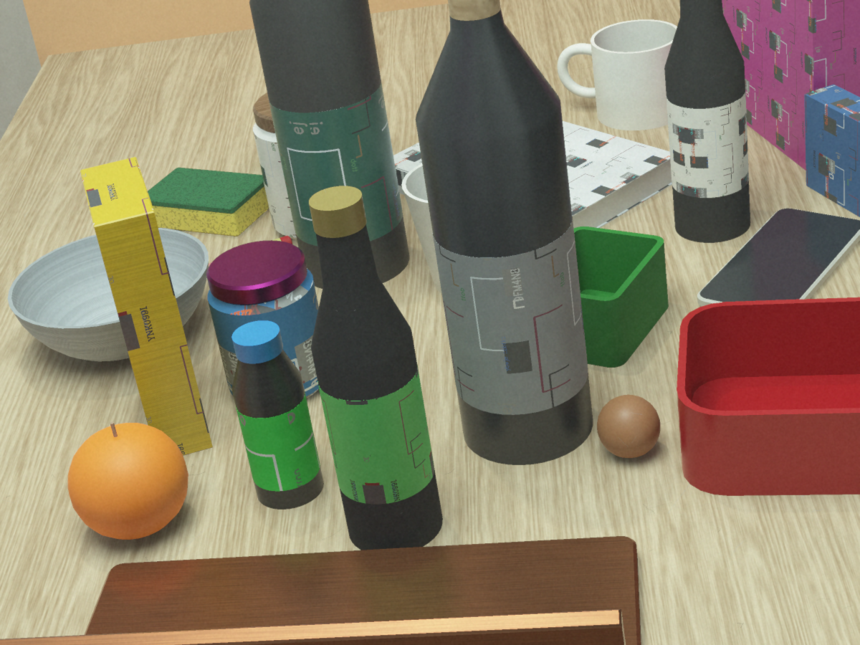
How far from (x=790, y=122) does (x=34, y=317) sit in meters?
0.642

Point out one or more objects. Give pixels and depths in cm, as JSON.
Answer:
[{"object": "box", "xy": [146, 302], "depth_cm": 105.3}, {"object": "bottle", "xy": [274, 418], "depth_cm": 101.1}]

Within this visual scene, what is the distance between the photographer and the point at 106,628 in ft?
3.113

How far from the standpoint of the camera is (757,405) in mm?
1069

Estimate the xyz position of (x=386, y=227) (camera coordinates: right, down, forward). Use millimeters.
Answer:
(-34, -75, 1272)

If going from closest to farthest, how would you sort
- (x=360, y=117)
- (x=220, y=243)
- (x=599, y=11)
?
(x=360, y=117), (x=220, y=243), (x=599, y=11)

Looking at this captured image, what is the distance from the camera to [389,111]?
1.588 meters

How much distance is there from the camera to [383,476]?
96.0 cm

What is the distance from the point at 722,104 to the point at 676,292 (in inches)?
5.74

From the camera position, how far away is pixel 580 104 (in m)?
1.538

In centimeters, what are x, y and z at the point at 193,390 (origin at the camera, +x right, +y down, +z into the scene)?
(-16.0, 4.6, 109.3)

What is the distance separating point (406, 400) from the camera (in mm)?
944

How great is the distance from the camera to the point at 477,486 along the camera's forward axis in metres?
1.039

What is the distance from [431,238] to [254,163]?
1.158ft

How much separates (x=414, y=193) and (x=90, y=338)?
27.1 cm

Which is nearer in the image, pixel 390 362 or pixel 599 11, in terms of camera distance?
pixel 390 362

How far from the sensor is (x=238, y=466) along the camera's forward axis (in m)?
1.095

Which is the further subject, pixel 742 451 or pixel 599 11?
pixel 599 11
